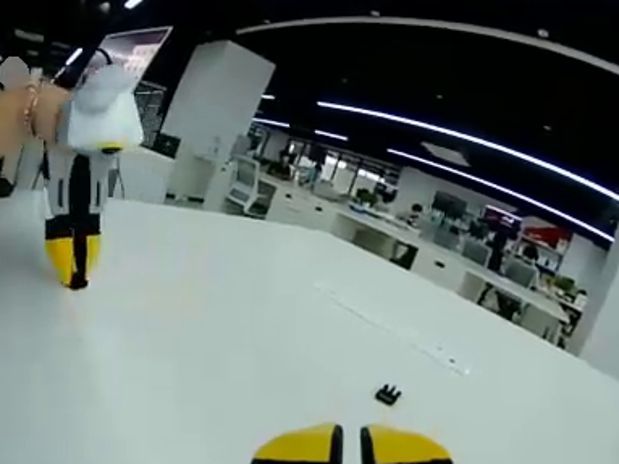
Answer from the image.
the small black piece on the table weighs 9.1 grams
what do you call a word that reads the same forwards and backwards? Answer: a palindrome
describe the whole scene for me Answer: a wide white tabletop fills the foreground, with a small black piece on it and yellow-tipped gripper fingers at the bottom edge. another gripper with yellow tips stands on the left. behind the table is an open office with desks, chairs, people and long strip lights on a dark ceiling.
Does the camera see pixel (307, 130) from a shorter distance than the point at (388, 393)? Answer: nope
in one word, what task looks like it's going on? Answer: grasping
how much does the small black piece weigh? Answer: the small black piece weighs 9.1 grams.
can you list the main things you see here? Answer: white table, small black part, grippers, desks, chairs, ceiling lights
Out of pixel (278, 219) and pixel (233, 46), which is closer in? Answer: pixel (278, 219)
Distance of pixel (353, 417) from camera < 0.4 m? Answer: yep
